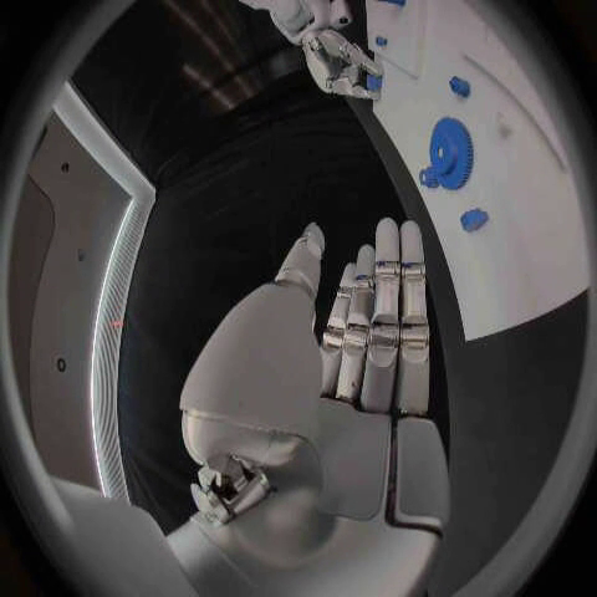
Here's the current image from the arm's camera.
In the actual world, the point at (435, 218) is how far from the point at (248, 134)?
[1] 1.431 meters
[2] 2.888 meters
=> 1
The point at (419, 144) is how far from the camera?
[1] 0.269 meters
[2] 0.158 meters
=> 2
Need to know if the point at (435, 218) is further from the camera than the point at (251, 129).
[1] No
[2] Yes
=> 1
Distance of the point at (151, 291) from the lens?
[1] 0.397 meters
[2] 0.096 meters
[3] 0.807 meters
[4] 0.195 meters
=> 3
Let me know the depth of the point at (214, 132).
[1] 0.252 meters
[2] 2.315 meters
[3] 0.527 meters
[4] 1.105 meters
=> 4
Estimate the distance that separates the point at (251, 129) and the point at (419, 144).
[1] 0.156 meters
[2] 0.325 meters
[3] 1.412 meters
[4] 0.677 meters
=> 3
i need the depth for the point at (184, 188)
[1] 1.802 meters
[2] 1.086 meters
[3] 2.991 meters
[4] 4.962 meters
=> 2
